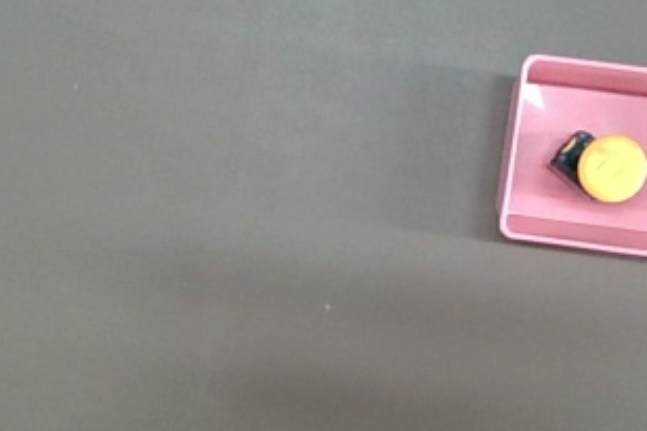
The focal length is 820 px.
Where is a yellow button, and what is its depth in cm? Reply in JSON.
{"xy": [610, 171], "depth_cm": 46.8}
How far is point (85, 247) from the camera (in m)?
0.567
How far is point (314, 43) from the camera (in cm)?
54.6
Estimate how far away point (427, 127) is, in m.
0.548
